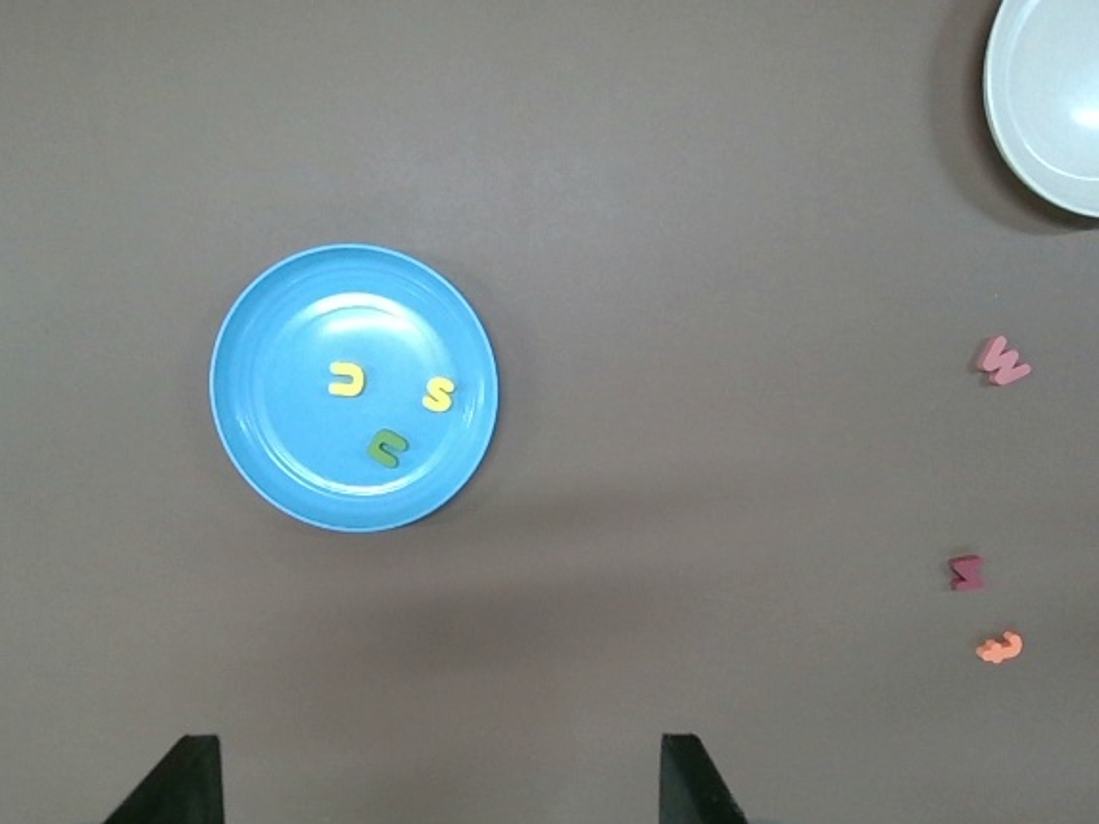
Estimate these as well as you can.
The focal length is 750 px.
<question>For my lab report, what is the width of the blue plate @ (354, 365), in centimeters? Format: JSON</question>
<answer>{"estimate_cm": 19.5}</answer>
